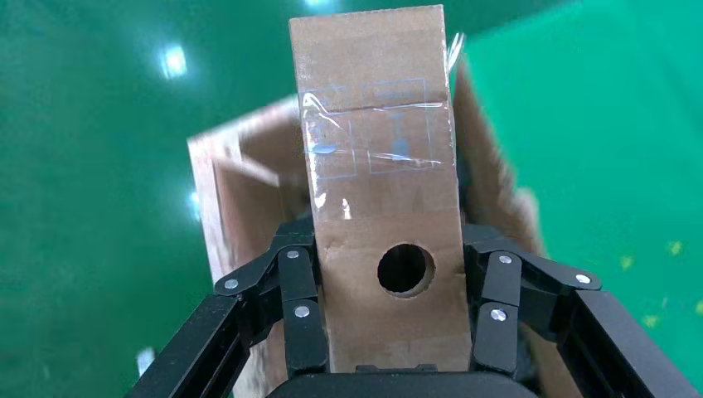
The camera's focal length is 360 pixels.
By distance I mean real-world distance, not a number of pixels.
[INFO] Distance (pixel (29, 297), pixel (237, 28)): 62 cm
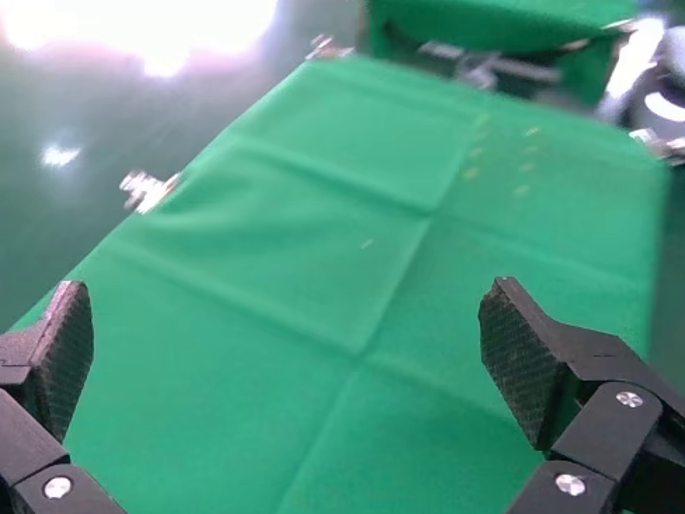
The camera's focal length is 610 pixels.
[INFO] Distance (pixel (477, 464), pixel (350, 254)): 27 cm
